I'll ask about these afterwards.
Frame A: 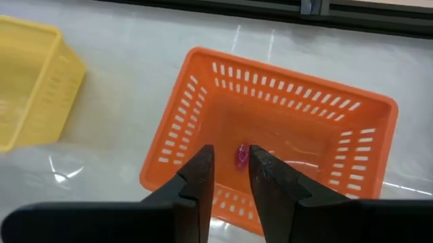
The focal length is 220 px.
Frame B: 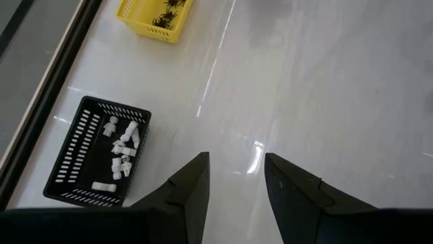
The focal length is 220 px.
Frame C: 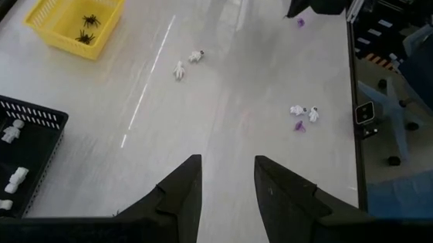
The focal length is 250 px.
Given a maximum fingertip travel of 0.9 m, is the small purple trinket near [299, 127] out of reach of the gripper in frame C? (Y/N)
N

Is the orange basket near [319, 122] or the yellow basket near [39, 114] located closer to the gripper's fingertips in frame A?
the orange basket

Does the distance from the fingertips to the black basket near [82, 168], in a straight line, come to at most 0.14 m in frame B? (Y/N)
N

